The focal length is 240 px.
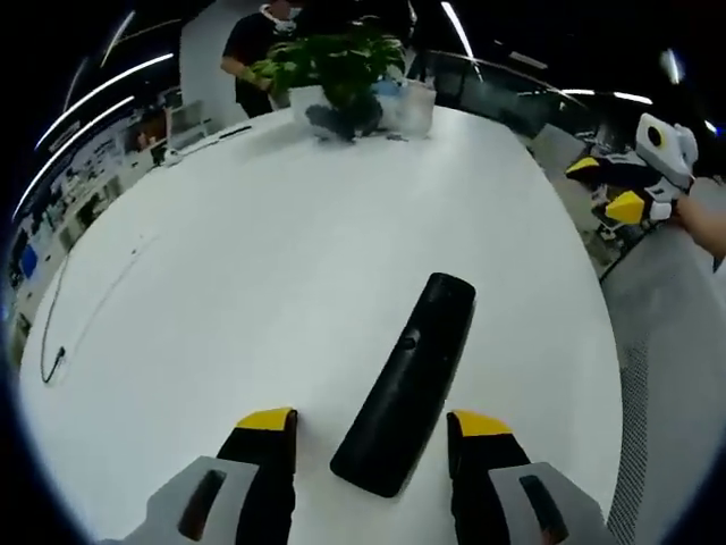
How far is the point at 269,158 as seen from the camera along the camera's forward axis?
0.357 meters

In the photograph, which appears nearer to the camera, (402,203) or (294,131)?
(402,203)

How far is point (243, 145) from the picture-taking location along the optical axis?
1.427ft

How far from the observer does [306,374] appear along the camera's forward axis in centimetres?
13.7

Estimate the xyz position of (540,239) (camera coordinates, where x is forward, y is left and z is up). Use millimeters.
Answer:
(245, -205, 67)

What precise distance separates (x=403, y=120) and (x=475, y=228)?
1.272 ft

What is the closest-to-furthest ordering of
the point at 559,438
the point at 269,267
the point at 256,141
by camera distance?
the point at 559,438 → the point at 269,267 → the point at 256,141

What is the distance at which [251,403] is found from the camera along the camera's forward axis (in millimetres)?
121

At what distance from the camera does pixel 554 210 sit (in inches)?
12.08

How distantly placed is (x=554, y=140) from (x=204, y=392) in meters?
1.512

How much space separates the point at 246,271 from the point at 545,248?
0.320m

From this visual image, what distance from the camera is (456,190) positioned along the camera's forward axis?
297 mm

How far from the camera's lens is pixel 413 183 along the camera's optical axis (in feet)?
0.974

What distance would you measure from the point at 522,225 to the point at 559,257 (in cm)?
6.4

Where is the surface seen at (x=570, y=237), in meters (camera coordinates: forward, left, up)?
(0.261, -0.282, 0.080)

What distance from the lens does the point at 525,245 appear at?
23.2 centimetres

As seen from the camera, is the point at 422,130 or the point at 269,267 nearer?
the point at 269,267

